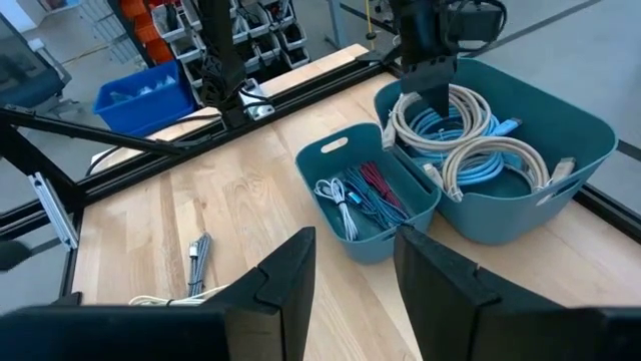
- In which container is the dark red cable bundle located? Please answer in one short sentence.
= The dark red cable bundle is in the smaller teal bin.
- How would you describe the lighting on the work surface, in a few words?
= Bright and fairly even.
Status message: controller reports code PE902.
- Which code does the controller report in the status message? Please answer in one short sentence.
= The controller reports code PE902.
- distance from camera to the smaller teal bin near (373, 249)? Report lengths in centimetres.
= 40.0
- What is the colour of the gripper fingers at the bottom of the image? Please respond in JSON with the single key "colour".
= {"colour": "black"}
